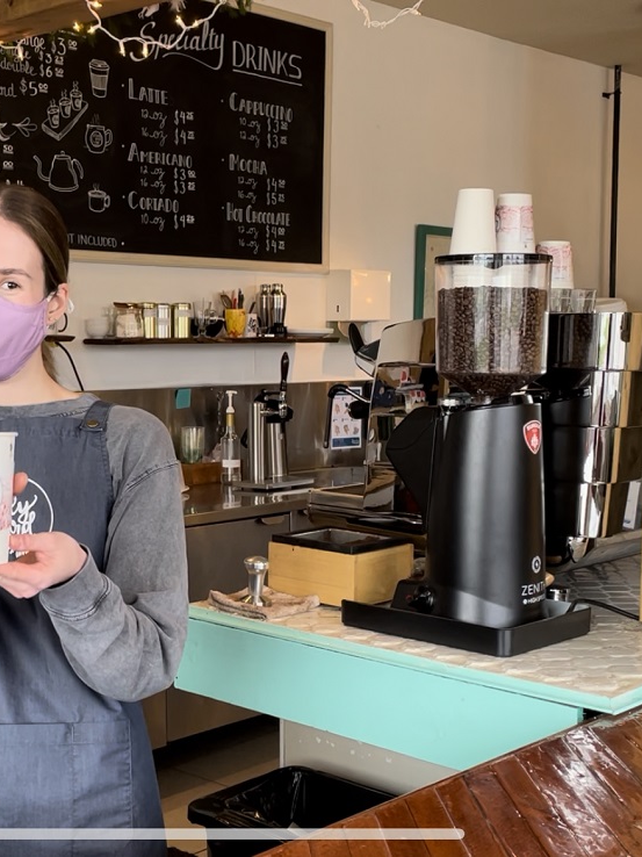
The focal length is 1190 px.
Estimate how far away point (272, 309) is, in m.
5.383
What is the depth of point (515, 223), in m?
2.125
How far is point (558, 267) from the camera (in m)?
2.384
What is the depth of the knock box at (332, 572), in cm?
232.4
